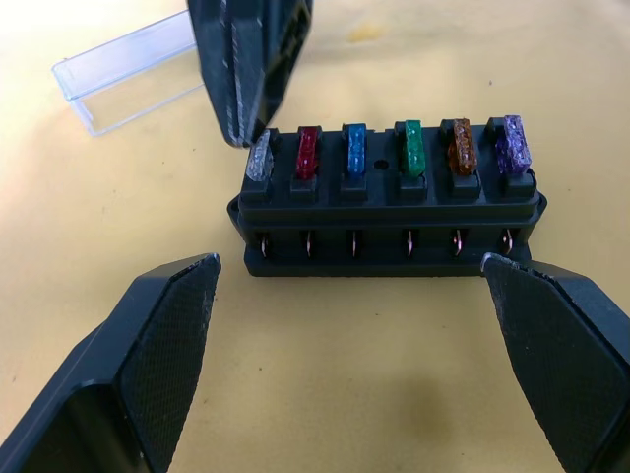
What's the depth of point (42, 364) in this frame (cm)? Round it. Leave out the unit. 13
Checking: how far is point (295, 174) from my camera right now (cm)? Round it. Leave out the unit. 13
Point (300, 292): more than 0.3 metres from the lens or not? No.
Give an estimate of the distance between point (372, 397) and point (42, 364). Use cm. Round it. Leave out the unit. 11
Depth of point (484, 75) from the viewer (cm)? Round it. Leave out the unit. 19
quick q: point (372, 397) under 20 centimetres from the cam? Yes.
